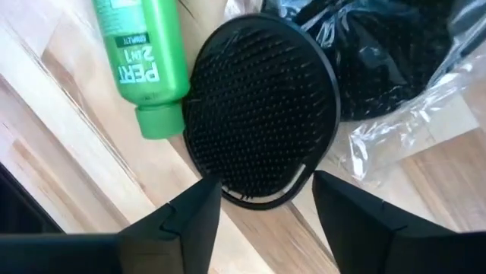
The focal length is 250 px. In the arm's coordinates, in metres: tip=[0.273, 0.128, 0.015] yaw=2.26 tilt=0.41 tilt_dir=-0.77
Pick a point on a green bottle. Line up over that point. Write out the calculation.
Green bottle: at (148, 65)
Where the gripper would land: (273, 176)
Offset right in the picture: about -0.055 m
Offset up in the picture: about 0.047 m
Picture right, in the arm's axes = (cos(yaw), sin(yaw)) = (cos(2.26), sin(2.26)) = (-0.636, 0.772)
Picture up, in the arm's axes = (-sin(yaw), cos(yaw)) = (-0.772, -0.636)
Move = offset right * picture right + offset up * picture up = -0.055 * (-0.636, 0.772) + 0.047 * (-0.772, -0.636) = (-0.001, -0.072) m
New position = tip + move = (0.273, 0.128) + (-0.001, -0.072) = (0.272, 0.056) m
Distance to move = sqrt((-0.001)^2 + (-0.072)^2) = 0.072 m
Lined up before the move (within 0.02 m)? 0.072 >= 0.02, so no
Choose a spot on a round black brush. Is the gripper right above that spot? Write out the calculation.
Round black brush: at (261, 114)
Where the gripper would land: (273, 176)
Offset right in the picture: about -0.008 m
Offset up in the picture: about 0.027 m
Picture right, in the arm's axes = (cos(yaw), sin(yaw)) = (cos(2.26), sin(2.26)) = (-0.636, 0.772)
Picture up, in the arm's axes = (-sin(yaw), cos(yaw)) = (-0.772, -0.636)
Move = offset right * picture right + offset up * picture up = -0.008 * (-0.636, 0.772) + 0.027 * (-0.772, -0.636) = (-0.016, -0.023) m
New position = tip + move = (0.273, 0.128) + (-0.016, -0.023) = (0.257, 0.105) m
Distance to move = sqrt((-0.016)^2 + (-0.023)^2) = 0.028 m
Lined up (within 0.02 m)? 0.028 >= 0.02, so no
